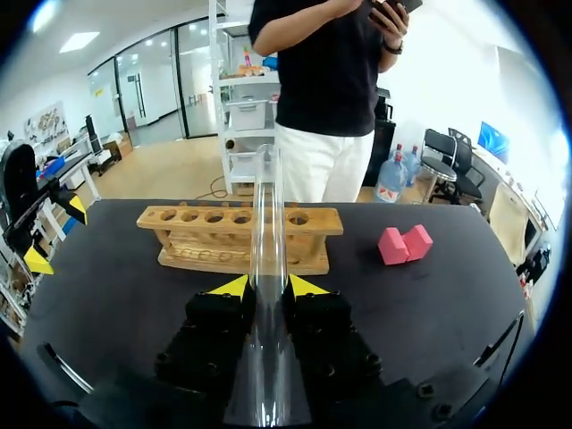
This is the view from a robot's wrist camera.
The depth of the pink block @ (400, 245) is 0.218 m.
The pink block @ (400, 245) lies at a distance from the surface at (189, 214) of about 0.280 m.
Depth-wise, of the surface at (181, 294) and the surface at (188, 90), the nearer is the surface at (181, 294).
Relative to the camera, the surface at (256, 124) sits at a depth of 1.315 m.
